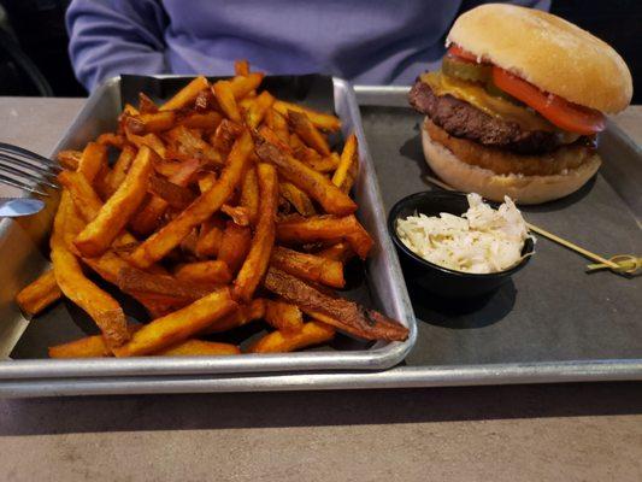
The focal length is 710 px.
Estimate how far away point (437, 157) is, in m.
0.455
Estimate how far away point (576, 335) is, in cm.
36.2
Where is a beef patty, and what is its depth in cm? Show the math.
Position in the image: (479, 123)
Edge pixels: (408, 95), (552, 150)
Apparent span = √((552 − 408)² + (150 − 95)²) = 154 px
True span ≈ 9.3 cm
Distance from the camera = focal length × true span / apparent span = 710 × 9.3 / 154 = 42.9 cm
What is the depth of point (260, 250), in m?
0.322
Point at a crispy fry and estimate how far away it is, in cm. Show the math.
Position in the image: (82, 284)
Edge pixels: (58, 206), (117, 346)
Apparent span = √((117 − 58)² + (346 − 206)²) = 152 px
True span ≈ 6.8 cm
Distance from the camera = focal length × true span / apparent span = 710 × 6.8 / 152 = 31.8 cm
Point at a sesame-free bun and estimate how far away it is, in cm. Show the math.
Position in the image: (504, 182)
Edge pixels: (428, 164), (583, 184)
Apparent span = √((583 − 428)² + (184 − 164)²) = 156 px
True span ≈ 9.9 cm
Distance from the camera = focal length × true span / apparent span = 710 × 9.9 / 156 = 45.1 cm
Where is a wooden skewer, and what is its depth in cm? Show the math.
Position in the image: (545, 233)
Edge pixels: (424, 177), (619, 266)
Apparent span = √((619 − 424)² + (266 − 177)²) = 214 px
True span ≈ 12.5 cm
Distance from the camera = focal length × true span / apparent span = 710 × 12.5 / 214 = 41.5 cm
